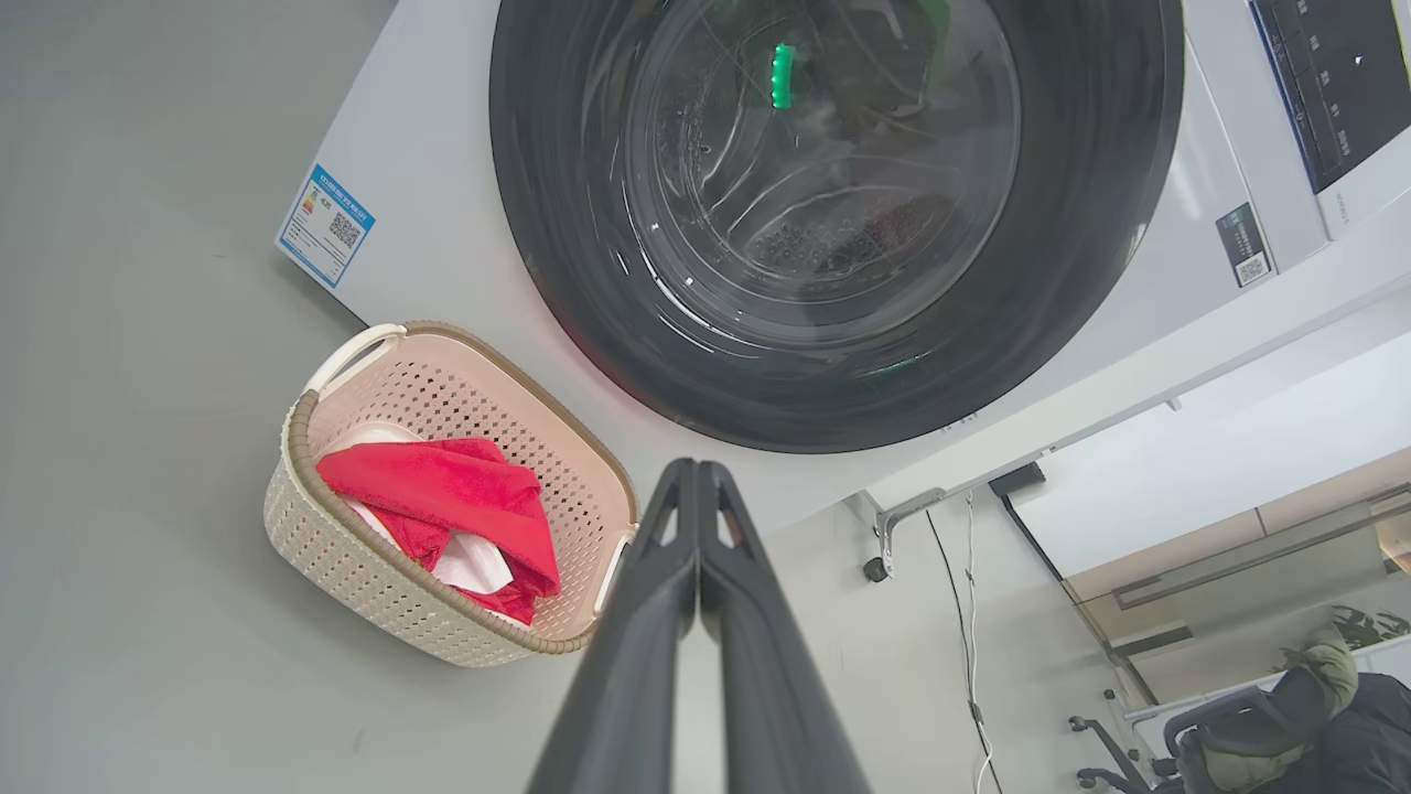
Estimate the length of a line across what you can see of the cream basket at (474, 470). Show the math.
True size ≈ 22.7 cm
Edge pixels: (374, 622), (533, 383)
Apparent size = √((533 − 374)² + (622 − 383)²) = 287 px
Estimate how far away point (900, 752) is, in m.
0.907
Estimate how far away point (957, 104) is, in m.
0.370
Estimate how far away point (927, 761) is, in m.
0.963
